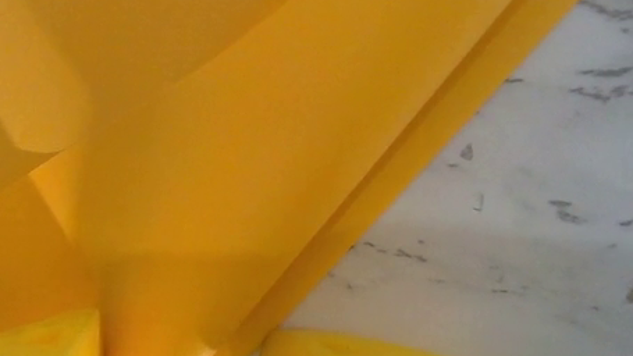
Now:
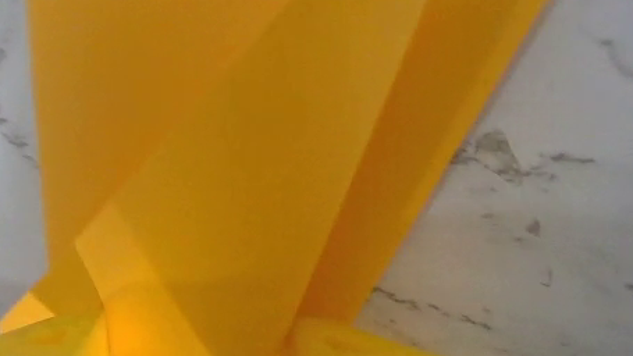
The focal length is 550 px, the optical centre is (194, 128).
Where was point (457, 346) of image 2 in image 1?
[392, 283]
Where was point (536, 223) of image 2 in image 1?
[468, 147]
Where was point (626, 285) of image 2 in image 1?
[550, 201]
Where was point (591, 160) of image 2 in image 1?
[520, 80]
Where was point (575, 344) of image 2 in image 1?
[503, 265]
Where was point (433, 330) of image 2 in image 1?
[369, 269]
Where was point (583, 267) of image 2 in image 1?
[512, 188]
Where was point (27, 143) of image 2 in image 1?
out of view
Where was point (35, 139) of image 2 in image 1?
out of view
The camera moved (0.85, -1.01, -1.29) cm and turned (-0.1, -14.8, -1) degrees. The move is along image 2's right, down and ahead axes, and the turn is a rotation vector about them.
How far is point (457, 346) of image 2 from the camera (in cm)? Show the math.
Match in image 1: (392, 283)
Lens distortion: small
With the camera's turn undone = (392, 283) rotated by (0.1, 14.8, 1) degrees = (570, 309)
Parallax in x = 570 - 457 = 113 px
Pixels from centre = 570 - 194 = 376 px
Depth = (focal length × move right - pixels from centre × move ahead) / parallax = (550 × 0.85 - 376 × (-1.29)) / 113 = (467.5 - (-485.04)) / 113 = 952.54 / 113 = 8.4 cm
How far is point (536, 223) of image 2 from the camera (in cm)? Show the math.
Match in image 1: (468, 147)
Lens distortion: small
With the camera's turn undone = (468, 147) rotated by (0.1, 14.8, 1) degrees = (676, 157)
Parallax in x = 676 - 536 = 140 px
Pixels from centre = 676 - 194 = 482 px
Depth = (focal length × move right - pixels from centre × move ahead) / parallax = (550 × 0.85 - 482 × (-1.29)) / 140 = (467.5 - (-621.78)) / 140 = 1089.28 / 140 = 7.8 cm
